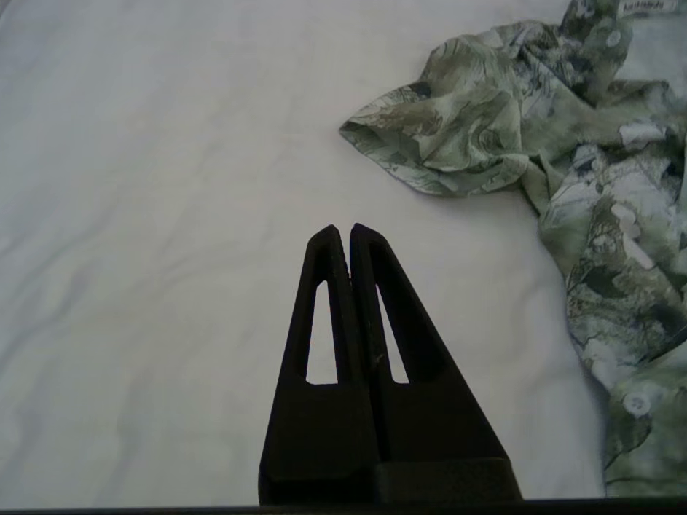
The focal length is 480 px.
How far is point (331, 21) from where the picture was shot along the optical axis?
51.4cm

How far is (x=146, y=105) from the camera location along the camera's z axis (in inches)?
16.64

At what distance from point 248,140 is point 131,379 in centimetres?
22.7

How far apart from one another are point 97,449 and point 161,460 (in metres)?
0.042

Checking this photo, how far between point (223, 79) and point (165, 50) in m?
0.072

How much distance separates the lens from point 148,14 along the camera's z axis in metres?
0.485

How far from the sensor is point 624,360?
0.318 metres

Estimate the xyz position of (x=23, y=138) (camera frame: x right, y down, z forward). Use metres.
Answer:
(-0.278, -0.104, 0.386)

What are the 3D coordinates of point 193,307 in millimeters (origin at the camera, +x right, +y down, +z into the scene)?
(-110, 37, 335)

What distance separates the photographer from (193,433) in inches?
11.51

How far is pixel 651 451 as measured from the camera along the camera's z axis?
29.2 centimetres

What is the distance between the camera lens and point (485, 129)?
0.423 metres

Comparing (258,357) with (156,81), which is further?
(156,81)

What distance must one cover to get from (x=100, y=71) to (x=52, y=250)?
7.85 inches

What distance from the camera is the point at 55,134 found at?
1.289ft

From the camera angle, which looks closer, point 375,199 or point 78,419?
point 78,419

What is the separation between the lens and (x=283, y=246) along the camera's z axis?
0.369m

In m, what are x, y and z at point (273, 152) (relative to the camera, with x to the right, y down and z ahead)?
(-0.063, -0.093, 0.416)

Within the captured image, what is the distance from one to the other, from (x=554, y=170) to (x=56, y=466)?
41.5cm

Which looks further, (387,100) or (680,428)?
(387,100)

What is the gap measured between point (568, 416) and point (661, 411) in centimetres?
5.1
